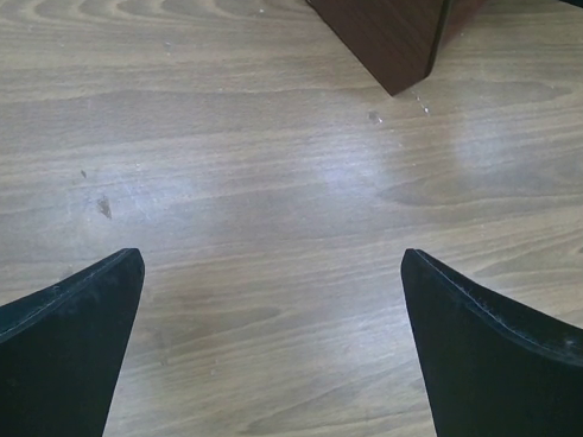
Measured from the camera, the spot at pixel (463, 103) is 35.1 cm away.
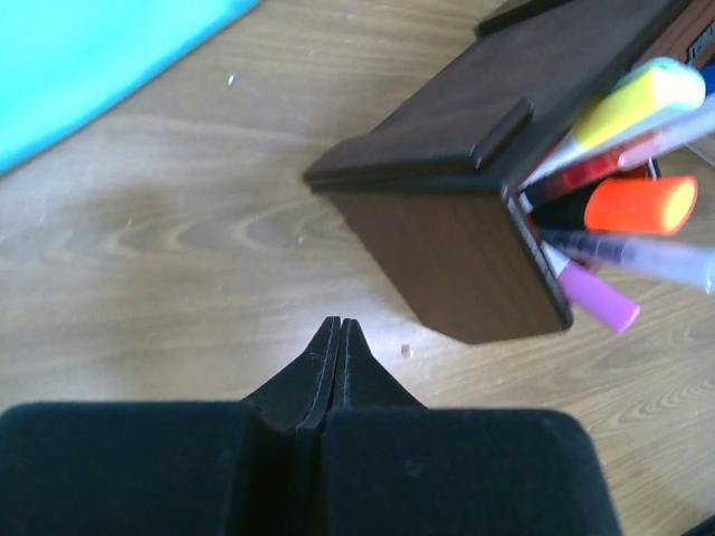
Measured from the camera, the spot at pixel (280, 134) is 24.7 cm away.
